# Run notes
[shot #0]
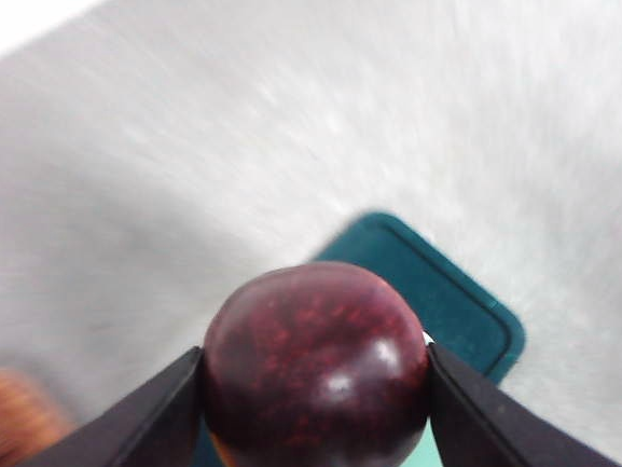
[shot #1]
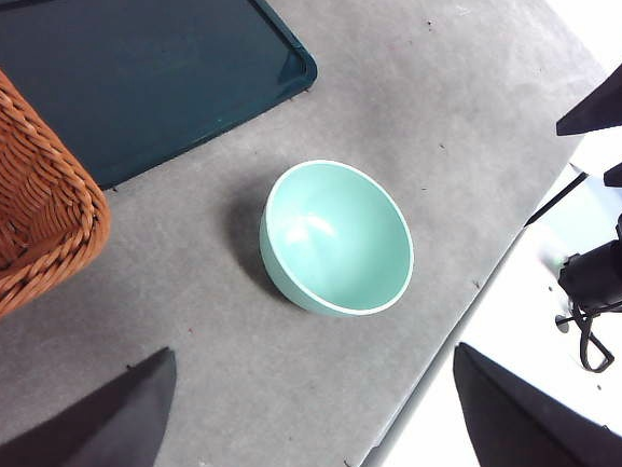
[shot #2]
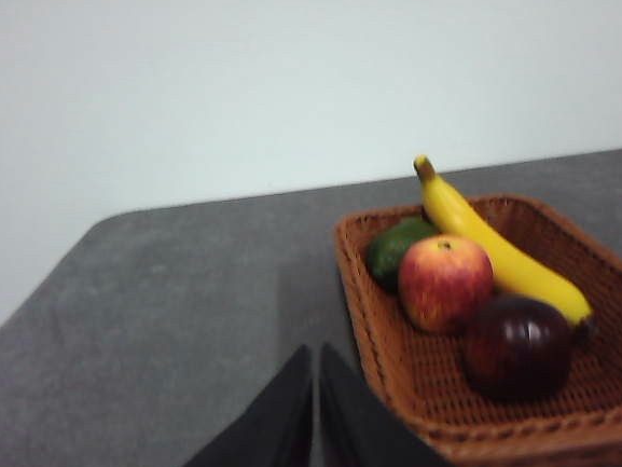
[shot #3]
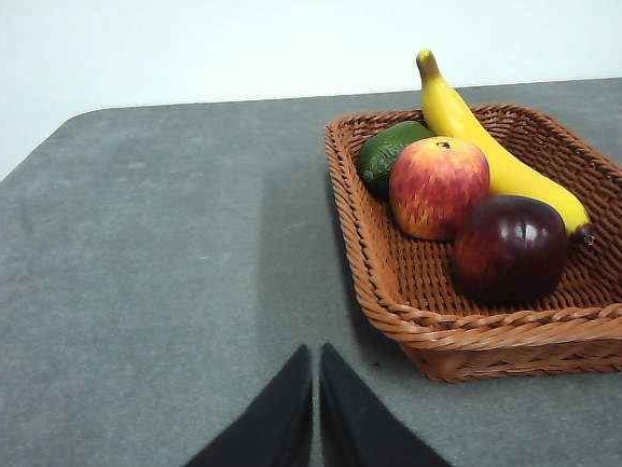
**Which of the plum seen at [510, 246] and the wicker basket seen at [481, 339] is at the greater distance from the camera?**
the plum

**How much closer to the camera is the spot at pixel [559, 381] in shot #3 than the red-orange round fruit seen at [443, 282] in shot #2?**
8.2 centimeters

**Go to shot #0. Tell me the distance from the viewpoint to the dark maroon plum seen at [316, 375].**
9.9 centimeters

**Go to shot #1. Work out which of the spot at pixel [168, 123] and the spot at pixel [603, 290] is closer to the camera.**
the spot at pixel [168, 123]

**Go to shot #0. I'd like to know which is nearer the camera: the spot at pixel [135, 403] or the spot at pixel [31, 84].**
the spot at pixel [135, 403]

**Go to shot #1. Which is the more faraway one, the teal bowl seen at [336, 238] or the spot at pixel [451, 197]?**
the spot at pixel [451, 197]

